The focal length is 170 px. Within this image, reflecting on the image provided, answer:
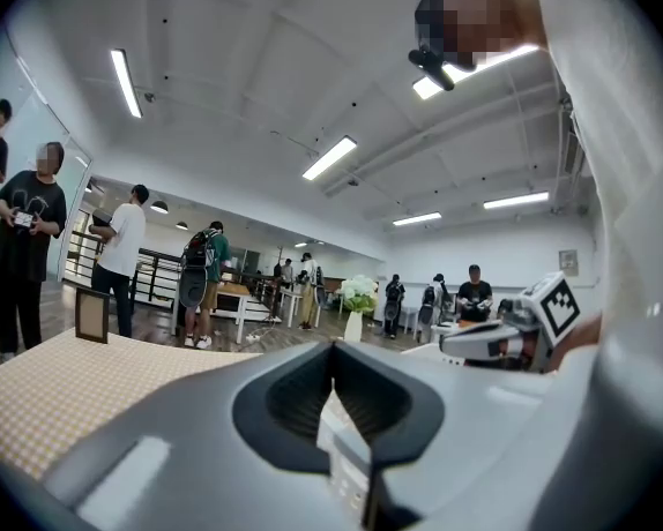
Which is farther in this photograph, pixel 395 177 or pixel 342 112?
pixel 395 177

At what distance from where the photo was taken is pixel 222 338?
6.963ft

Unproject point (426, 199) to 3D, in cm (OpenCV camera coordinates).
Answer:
(220.0, -149.9, 355.9)

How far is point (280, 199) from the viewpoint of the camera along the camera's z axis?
3531 mm

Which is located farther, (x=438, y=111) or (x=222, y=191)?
(x=222, y=191)

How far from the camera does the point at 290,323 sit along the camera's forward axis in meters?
3.36

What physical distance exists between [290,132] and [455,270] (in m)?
4.74

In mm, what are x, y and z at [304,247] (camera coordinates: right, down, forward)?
(-836, -550, 5285)

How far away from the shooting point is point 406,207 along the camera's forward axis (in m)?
4.04

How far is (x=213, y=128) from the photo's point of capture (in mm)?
2411

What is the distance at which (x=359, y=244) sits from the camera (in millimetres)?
4798

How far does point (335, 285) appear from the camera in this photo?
5370mm

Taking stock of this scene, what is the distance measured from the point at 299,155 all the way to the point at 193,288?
120.02 inches

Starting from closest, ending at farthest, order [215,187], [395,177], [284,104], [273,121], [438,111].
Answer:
[438,111], [284,104], [273,121], [215,187], [395,177]

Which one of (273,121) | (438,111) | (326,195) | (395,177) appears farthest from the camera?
(326,195)

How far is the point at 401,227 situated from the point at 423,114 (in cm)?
354.3

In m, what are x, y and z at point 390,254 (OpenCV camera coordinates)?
(1.861, -0.332, 5.294)

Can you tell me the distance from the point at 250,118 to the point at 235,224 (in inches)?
137.80

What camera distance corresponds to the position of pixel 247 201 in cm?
314.3

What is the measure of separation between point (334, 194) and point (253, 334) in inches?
136.59

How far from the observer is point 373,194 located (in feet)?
12.82

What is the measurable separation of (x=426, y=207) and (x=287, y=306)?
15.257 ft

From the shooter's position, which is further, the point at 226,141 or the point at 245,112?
the point at 226,141
